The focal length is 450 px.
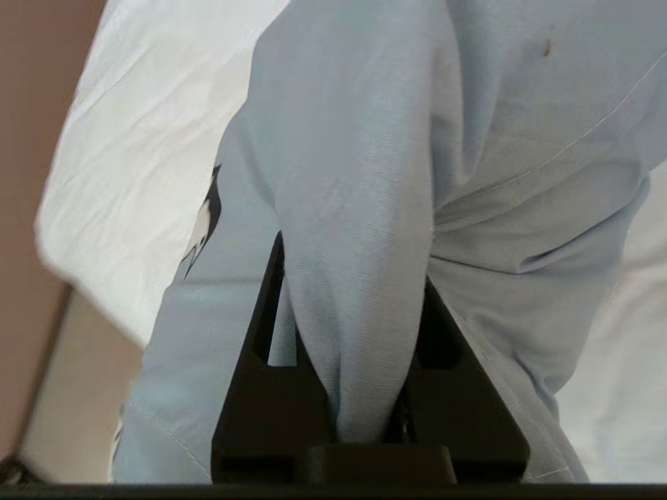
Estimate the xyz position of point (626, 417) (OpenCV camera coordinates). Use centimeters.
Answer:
(21.3, 12.2, 33.6)

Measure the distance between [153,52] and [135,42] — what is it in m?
0.063

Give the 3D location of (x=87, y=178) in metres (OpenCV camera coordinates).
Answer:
(-0.426, -0.123, 0.748)

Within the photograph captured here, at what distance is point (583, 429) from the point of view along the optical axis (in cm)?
34.7

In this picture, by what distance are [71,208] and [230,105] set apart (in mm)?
370

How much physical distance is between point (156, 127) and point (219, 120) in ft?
0.435

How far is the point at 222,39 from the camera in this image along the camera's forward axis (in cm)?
64.5

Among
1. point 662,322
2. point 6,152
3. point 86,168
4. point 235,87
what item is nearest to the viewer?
point 662,322

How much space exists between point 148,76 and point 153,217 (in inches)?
9.72

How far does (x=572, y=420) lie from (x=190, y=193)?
51.0 centimetres

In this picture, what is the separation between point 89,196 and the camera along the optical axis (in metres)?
0.736

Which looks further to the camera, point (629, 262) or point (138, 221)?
point (138, 221)

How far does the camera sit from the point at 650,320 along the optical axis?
1.121 feet

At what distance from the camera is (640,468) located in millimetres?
326

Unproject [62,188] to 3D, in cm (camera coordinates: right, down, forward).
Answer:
(-49.3, -11.2, 78.3)

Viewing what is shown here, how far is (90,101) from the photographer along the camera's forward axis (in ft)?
2.593

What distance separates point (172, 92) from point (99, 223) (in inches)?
9.54

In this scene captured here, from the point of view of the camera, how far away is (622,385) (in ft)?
1.120

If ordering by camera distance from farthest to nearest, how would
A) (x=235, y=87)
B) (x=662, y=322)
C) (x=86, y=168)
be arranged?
(x=86, y=168), (x=235, y=87), (x=662, y=322)

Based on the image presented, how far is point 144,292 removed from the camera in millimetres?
630

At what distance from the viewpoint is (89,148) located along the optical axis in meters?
0.764

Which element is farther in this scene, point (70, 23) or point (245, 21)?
point (70, 23)

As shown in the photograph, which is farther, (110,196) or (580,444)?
(110,196)
